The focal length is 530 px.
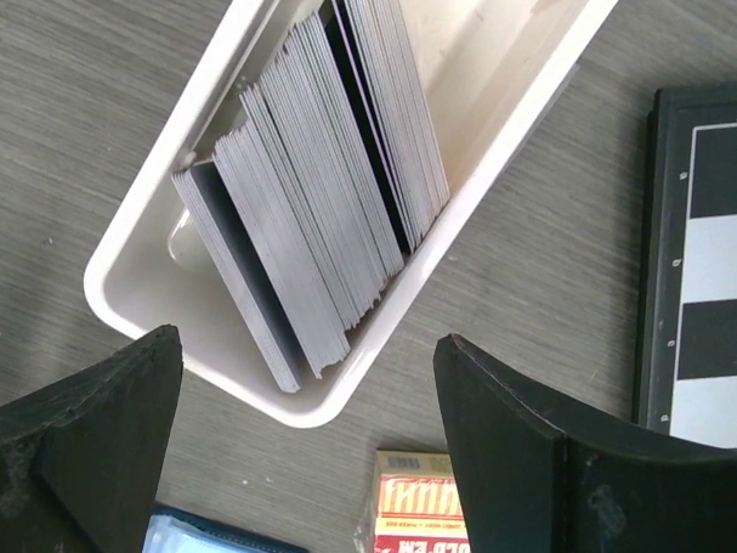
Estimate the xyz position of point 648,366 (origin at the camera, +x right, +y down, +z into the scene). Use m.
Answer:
(0.121, 0.039, 0.239)

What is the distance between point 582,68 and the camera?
227mm

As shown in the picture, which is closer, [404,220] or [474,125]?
[404,220]

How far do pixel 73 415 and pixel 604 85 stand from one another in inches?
9.13

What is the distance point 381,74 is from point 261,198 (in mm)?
54

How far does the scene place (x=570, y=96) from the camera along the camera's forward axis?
229mm

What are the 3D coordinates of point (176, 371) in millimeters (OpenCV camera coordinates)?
(-53, 26, 140)

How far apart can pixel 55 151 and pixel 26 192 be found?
2.3cm

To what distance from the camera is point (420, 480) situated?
0.244 meters

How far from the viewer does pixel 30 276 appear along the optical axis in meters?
0.223

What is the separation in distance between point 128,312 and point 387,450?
0.148 m

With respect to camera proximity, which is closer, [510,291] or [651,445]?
[651,445]

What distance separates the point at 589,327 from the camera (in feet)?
0.837

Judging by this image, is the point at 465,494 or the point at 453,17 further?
the point at 453,17

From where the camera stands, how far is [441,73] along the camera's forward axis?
0.219 metres

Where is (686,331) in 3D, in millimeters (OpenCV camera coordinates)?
(135, 23, 237)

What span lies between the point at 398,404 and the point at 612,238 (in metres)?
0.123

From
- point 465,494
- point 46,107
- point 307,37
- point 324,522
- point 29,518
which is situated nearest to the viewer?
point 29,518

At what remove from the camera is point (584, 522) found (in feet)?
0.228

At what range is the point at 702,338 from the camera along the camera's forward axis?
0.238 meters

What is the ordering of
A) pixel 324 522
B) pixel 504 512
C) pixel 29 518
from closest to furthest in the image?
1. pixel 29 518
2. pixel 504 512
3. pixel 324 522

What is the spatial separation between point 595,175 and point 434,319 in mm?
94

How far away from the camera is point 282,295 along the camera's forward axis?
0.574ft
